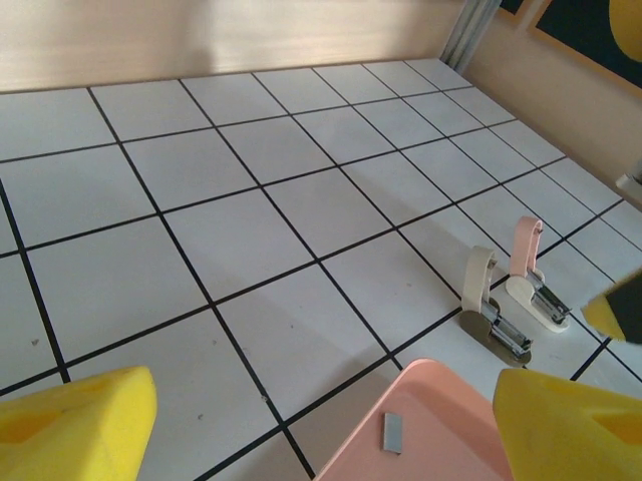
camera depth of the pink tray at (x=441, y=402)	275 millimeters
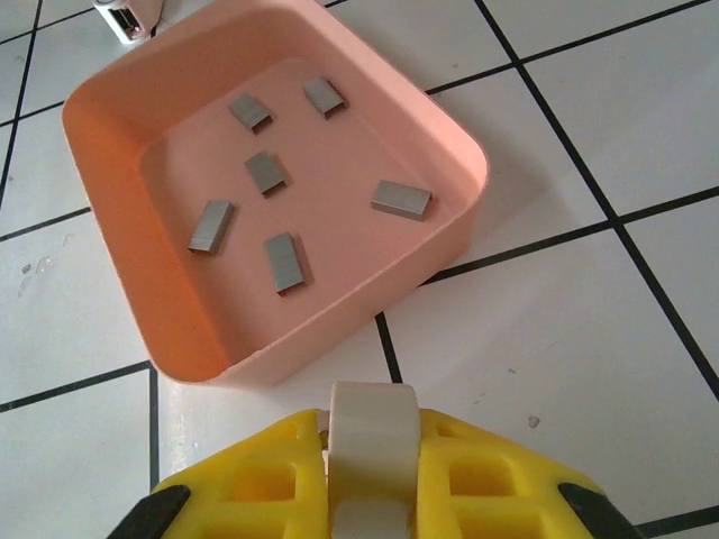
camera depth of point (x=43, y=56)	320 millimeters
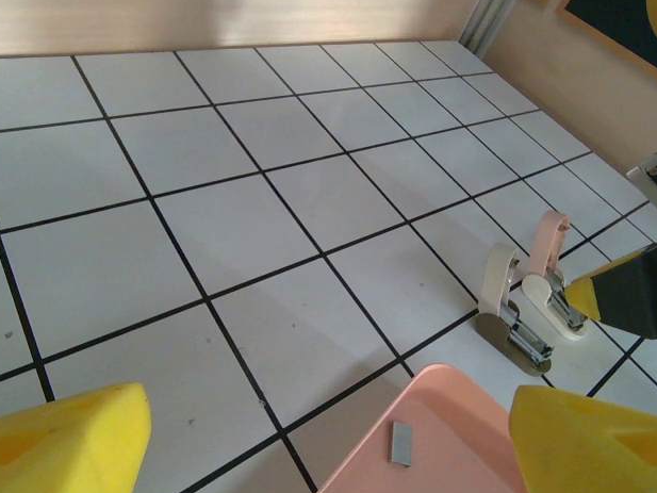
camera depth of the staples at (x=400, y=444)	253 millimeters
